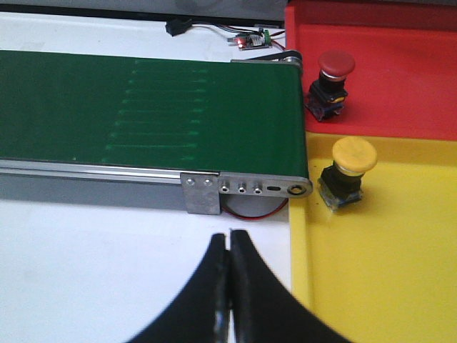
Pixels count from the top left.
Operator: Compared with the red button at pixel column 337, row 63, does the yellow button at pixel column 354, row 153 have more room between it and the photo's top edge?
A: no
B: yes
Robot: B
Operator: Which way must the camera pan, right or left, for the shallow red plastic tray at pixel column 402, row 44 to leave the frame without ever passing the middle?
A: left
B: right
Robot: A
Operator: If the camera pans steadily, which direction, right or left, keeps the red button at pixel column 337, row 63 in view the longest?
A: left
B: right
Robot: B
